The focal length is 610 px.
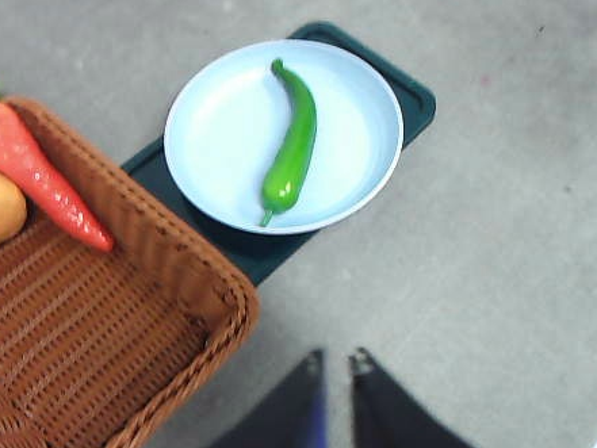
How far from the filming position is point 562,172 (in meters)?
0.517

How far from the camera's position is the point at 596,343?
444mm

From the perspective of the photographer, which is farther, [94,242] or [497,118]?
[497,118]

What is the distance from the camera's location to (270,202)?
49.9 cm

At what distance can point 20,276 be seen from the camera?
48.9cm

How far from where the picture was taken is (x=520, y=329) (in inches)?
17.83

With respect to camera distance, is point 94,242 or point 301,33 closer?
point 94,242

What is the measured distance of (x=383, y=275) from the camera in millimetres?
482

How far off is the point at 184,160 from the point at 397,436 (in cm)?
46.9

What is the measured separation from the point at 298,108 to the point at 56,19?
27.9cm

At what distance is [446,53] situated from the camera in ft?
1.937

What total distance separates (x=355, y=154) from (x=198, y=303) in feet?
0.623

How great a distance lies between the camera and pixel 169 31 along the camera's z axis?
24.61 inches

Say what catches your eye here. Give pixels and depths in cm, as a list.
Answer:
- pale blue plate (221, 122): 56.2 cm
- wicker basket (153, 299): 47.1 cm
- pepper (293, 145): 52.1 cm
- dark tray (406, 92): 56.7 cm

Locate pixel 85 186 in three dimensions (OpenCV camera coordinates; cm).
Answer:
(-16.3, -2.9, 48.9)

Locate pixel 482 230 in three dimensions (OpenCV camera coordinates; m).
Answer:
(0.151, 0.005, 0.495)

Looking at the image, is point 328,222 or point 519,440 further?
point 328,222

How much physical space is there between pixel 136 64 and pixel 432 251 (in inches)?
13.25
